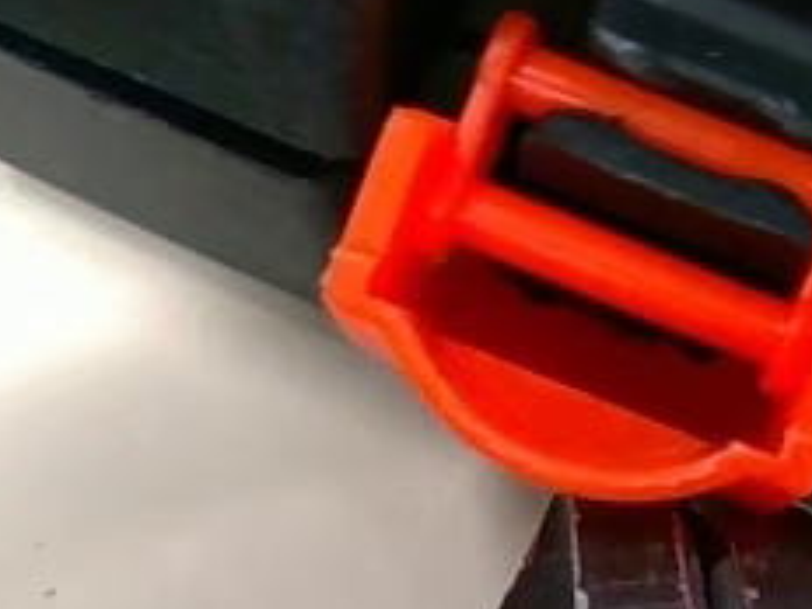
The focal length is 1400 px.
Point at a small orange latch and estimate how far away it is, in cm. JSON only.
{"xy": [610, 313], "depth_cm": 7.8}
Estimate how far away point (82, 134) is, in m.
0.095
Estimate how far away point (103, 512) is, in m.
0.108
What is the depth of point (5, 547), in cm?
10.7
